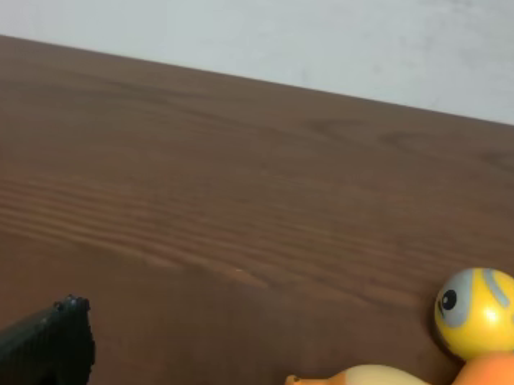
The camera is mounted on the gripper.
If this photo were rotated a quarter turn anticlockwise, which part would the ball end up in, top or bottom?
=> top
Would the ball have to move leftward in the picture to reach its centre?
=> yes
